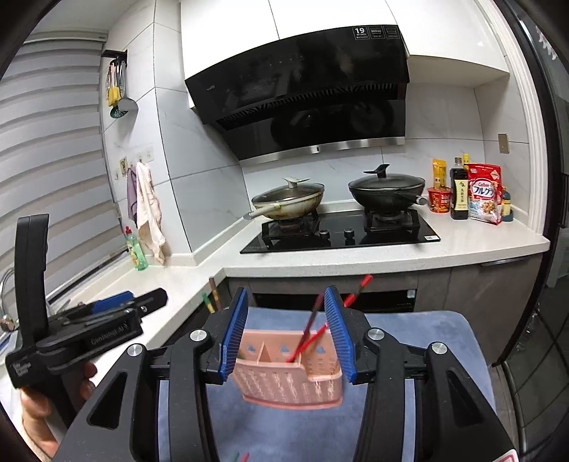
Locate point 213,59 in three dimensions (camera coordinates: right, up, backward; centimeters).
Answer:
(-29.8, 74.2, -64.5)

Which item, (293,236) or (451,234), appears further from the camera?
(293,236)

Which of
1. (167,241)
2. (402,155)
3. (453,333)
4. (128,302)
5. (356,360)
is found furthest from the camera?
(402,155)

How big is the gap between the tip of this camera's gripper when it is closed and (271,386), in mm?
246

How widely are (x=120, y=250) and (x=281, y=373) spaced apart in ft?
3.473

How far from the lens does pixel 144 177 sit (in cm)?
72.7

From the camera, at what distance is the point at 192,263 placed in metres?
0.827

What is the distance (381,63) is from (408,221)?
628 millimetres

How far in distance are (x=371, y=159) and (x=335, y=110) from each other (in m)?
0.329

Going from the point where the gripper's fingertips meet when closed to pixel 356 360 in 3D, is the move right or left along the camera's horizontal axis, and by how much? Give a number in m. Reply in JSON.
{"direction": "right", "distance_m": 0.024}

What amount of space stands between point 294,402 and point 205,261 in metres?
0.684

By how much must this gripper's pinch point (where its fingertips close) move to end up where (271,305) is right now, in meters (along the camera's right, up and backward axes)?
(-0.056, -0.217, -0.680)

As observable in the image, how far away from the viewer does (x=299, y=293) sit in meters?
0.742

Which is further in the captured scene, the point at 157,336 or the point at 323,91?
the point at 323,91

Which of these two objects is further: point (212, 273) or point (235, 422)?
point (212, 273)

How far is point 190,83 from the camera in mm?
710

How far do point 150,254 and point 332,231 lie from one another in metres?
0.848

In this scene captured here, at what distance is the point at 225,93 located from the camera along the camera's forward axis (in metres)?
0.744

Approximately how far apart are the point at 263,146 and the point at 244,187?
0.964 ft

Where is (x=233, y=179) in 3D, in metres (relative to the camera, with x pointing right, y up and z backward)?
(-0.286, 0.326, -1.153)

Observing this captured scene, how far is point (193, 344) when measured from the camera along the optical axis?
2.78 inches

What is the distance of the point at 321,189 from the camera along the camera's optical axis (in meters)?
0.883

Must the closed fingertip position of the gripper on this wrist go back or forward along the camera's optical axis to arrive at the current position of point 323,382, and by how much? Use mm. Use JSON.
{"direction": "forward", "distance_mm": 136}

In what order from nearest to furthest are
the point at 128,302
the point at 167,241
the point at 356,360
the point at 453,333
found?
the point at 356,360 → the point at 128,302 → the point at 453,333 → the point at 167,241

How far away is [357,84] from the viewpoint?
634 mm

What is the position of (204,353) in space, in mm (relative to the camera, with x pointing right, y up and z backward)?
(-31, -43, -71)

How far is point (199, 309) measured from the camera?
637mm
